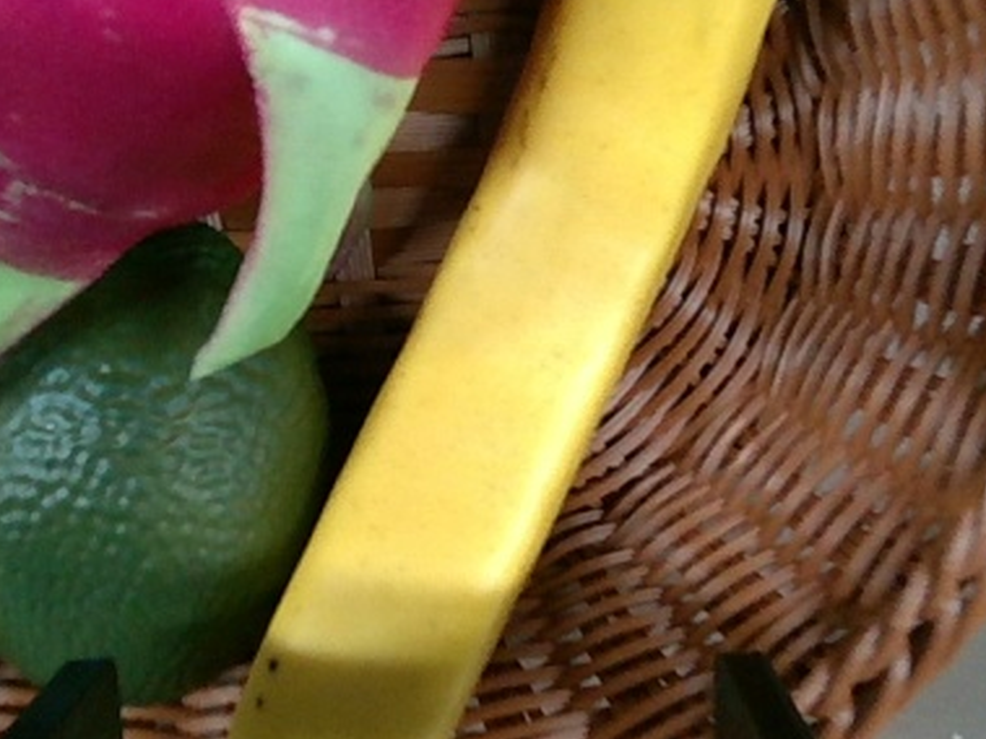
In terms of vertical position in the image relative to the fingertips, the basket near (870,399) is further up.
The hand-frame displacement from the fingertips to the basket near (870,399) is 3.0 inches to the right, 1.7 inches up and 0.5 inches forward.
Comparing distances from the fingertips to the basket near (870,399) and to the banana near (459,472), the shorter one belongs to the banana.
